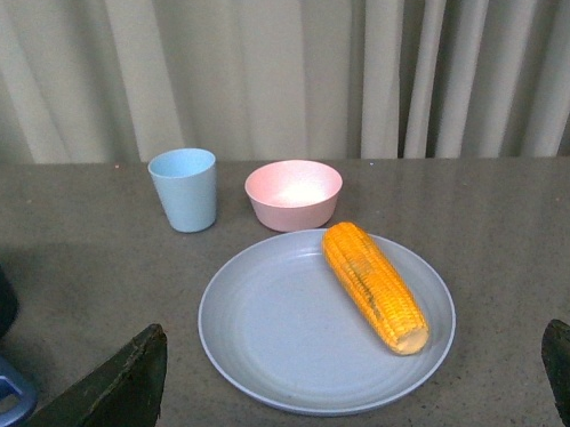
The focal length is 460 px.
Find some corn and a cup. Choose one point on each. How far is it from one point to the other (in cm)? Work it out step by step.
Corn: pixel (359, 264), depth ≈ 42.0 cm
Cup: pixel (192, 203), depth ≈ 52.6 cm
Offset in the image plane ≈ 19.3 cm
Depth offset = 52.6 - 42.0 = 10.6 cm
Total distance = √(offset in the image plane² + depth offset²) = √(19.3² + 10.6²) = 22.0 cm
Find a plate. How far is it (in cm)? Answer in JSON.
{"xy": [283, 332], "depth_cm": 41.0}
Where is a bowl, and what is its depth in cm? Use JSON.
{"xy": [294, 193], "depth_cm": 60.8}
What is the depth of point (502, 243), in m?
0.53
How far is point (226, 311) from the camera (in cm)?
42.0
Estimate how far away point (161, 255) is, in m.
0.52
